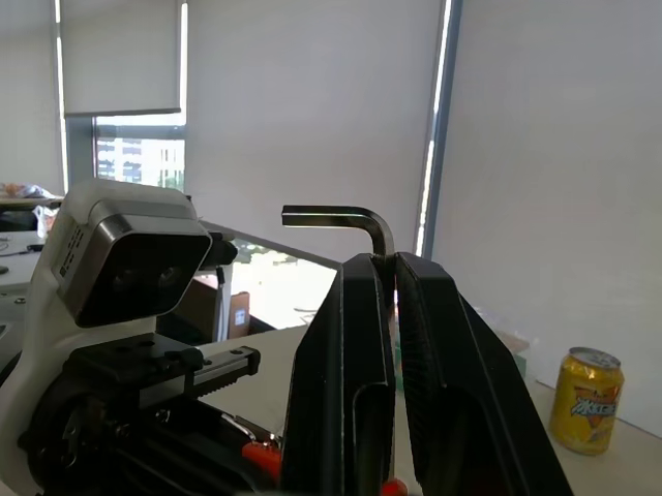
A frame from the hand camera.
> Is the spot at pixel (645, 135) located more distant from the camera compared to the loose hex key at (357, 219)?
yes
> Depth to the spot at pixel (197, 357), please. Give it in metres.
Somewhere near 0.156 m.
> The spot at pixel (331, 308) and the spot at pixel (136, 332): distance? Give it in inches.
About 4.4 in apart.
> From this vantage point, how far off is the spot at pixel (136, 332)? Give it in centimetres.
Looks like 15.5 cm.
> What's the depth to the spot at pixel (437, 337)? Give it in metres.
Roughly 0.065 m from the viewpoint.
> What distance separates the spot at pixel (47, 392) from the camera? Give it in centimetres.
Maybe 13.1 cm.
